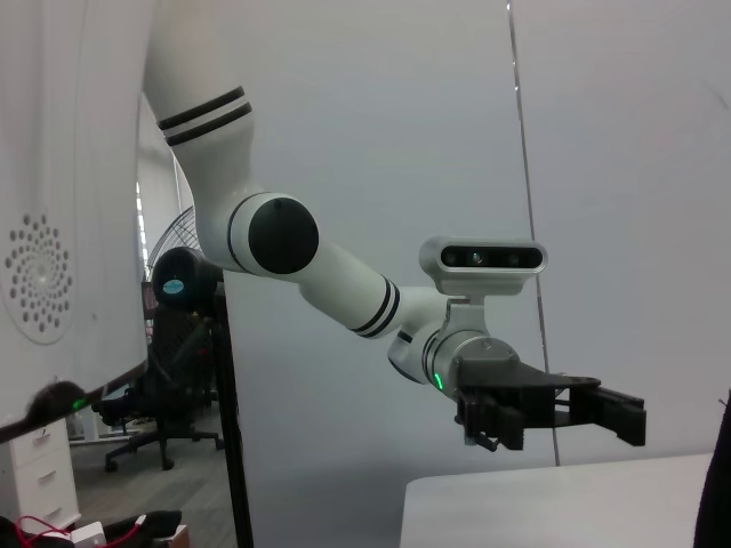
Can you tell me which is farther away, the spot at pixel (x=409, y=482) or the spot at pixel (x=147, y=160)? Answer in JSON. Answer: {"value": "spot at pixel (x=147, y=160)"}
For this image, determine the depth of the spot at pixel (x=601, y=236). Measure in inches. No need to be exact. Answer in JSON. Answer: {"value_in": 33}
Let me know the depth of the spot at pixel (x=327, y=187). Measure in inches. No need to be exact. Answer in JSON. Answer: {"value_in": 34}
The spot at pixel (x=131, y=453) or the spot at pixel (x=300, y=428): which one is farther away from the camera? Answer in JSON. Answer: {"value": "spot at pixel (x=131, y=453)"}
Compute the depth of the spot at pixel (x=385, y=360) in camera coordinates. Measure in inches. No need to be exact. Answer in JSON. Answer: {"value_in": 35}
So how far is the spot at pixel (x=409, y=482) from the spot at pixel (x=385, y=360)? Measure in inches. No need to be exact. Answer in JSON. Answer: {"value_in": 6}
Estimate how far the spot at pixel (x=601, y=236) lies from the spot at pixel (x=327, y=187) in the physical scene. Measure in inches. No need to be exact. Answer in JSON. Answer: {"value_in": 13}
